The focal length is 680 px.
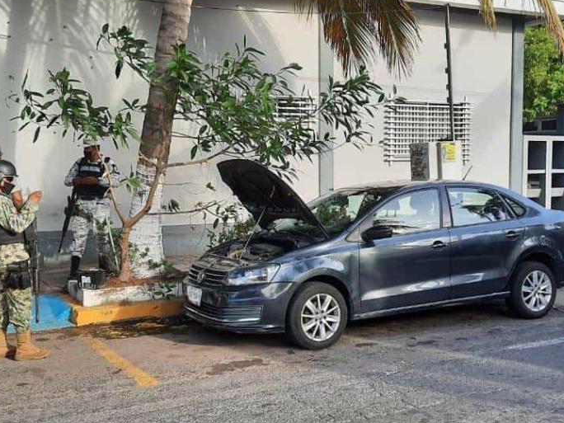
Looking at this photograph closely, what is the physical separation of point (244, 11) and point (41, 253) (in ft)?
17.6

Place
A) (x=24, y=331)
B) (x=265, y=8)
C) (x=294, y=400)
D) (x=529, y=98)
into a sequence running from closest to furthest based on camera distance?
(x=294, y=400) → (x=24, y=331) → (x=265, y=8) → (x=529, y=98)

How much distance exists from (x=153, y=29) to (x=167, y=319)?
18.1 ft

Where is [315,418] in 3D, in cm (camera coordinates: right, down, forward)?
(23, 141, 461)

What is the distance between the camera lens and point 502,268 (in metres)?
7.28

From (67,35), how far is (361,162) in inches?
227

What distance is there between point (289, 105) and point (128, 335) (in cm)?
526

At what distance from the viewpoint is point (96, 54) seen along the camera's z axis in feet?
35.4

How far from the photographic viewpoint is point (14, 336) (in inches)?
279

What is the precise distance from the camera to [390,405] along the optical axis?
4860 millimetres

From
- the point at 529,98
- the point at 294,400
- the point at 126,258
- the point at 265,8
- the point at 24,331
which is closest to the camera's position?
the point at 294,400

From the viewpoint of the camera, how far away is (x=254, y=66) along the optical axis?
26.3ft

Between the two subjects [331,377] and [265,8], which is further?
[265,8]

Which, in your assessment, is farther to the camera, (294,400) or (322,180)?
(322,180)

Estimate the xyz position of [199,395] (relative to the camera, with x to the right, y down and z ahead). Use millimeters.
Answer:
(-629, 1396, 5132)

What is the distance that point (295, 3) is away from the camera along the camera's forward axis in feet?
37.2

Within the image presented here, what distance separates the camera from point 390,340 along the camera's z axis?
674 cm

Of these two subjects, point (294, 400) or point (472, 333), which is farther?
point (472, 333)

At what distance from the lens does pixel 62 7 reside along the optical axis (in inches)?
415

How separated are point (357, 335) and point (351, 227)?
45.8 inches

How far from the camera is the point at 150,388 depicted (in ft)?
17.4

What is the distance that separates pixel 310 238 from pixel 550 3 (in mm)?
5644

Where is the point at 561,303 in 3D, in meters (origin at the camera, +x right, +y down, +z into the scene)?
(3.53, 1.15, 8.55)
